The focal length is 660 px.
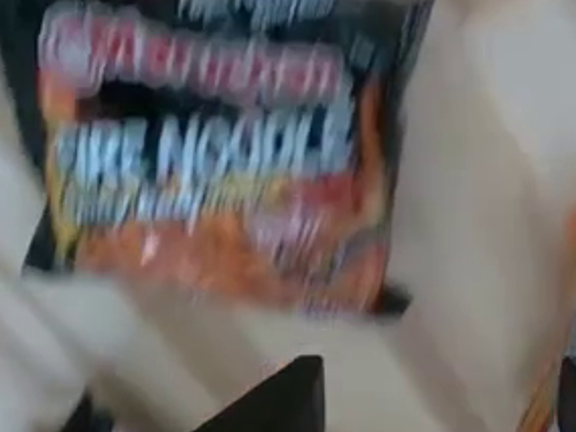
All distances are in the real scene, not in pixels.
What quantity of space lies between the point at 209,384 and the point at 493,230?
155mm

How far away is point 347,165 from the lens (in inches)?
8.85

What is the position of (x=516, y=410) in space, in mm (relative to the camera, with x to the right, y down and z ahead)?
(110, 94, 303)

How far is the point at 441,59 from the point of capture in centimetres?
23.7

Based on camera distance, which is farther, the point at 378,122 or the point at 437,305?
the point at 437,305

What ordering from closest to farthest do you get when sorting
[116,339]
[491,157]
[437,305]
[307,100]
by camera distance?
[307,100], [491,157], [437,305], [116,339]

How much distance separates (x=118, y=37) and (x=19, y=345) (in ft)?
0.57

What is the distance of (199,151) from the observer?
228 millimetres

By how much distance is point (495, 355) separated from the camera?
290 mm

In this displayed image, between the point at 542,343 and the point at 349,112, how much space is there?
0.14 metres

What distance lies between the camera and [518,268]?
0.27 meters

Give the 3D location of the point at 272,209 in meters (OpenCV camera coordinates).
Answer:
(-0.004, -0.002, 0.233)

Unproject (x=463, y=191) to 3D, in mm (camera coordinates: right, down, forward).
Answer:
(70, -10, 258)

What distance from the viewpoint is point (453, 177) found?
0.839 feet

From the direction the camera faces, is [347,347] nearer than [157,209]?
No

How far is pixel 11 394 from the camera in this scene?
0.34 meters

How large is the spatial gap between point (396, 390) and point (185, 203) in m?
0.14

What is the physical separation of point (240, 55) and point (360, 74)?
3.9 centimetres

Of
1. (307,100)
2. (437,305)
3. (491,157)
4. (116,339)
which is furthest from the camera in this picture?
(116,339)

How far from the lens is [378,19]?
214 millimetres

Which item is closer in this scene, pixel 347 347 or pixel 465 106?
pixel 465 106

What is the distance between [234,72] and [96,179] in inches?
2.37

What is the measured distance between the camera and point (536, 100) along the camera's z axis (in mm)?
237
